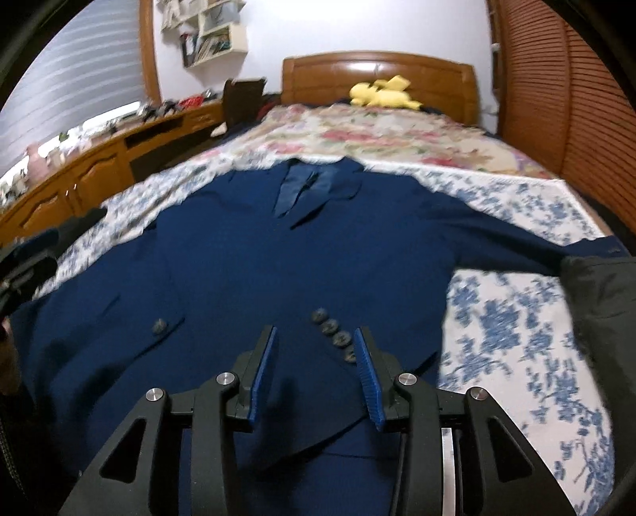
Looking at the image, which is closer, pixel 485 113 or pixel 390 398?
pixel 390 398

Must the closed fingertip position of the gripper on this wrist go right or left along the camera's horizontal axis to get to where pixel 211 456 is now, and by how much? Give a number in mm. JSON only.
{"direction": "left", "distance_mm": 28}

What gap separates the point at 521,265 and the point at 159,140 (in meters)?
1.80

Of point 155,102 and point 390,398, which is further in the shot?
point 155,102

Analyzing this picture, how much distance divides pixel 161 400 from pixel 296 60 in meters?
2.24

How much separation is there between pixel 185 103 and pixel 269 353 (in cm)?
215.8

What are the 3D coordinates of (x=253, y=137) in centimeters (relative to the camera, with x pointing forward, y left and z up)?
(112.6, 32.9, 67.7)

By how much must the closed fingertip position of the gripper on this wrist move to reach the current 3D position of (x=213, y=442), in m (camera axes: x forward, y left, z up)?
(-0.078, 0.029, -0.011)

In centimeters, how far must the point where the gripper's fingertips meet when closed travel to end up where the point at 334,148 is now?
85.7

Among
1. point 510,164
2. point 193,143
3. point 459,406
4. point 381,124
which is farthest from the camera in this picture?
point 193,143

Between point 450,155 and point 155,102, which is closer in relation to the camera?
point 450,155

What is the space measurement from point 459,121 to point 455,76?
0.38 metres

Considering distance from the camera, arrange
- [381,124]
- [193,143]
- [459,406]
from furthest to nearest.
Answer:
[193,143] > [381,124] > [459,406]

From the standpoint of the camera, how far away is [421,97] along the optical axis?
1354 mm

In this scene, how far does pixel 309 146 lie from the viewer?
87.9 cm

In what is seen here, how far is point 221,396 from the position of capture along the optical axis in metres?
0.07

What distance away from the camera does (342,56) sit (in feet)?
4.51

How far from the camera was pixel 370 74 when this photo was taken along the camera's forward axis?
1382 mm

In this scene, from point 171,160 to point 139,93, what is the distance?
0.78 meters

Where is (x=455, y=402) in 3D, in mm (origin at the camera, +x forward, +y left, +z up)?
(69, -49, -48)

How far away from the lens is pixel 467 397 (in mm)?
67

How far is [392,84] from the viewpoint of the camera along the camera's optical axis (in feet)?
4.27

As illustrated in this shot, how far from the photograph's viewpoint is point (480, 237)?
0.25 metres

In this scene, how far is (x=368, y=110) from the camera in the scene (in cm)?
132.7

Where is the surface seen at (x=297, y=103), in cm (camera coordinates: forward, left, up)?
(165.8, 15.5, 131.6)

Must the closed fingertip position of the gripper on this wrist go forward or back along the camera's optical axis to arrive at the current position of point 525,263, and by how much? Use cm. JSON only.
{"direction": "forward", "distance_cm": 9.6}

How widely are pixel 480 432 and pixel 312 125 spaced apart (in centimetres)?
146.2
